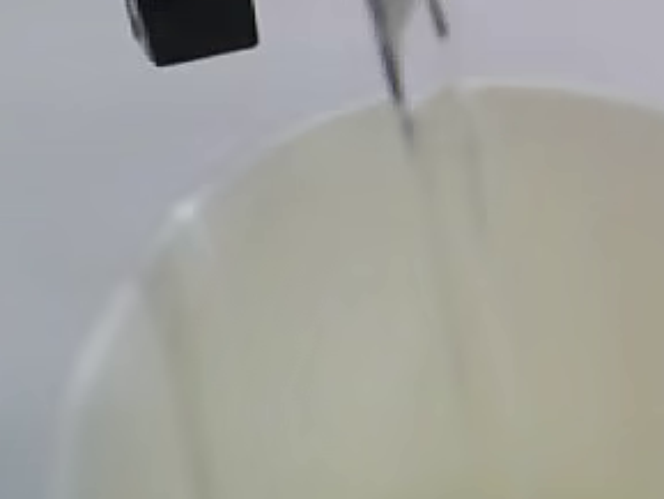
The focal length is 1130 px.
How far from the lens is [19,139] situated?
0.408m

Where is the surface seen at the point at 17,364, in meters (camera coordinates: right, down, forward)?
(-0.078, 0.029, 0.303)

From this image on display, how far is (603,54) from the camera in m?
0.420

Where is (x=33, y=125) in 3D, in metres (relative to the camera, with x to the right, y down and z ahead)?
(-0.104, -0.044, 0.418)

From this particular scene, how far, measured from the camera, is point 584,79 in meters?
0.406

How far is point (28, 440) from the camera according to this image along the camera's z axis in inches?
10.98

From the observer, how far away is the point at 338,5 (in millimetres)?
486

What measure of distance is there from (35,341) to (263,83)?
154mm

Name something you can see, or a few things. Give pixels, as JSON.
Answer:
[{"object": "stream", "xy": [394, 35]}]

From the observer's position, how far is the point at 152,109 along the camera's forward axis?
1.373 feet

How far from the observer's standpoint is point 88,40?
0.477 metres

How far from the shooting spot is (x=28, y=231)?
357mm
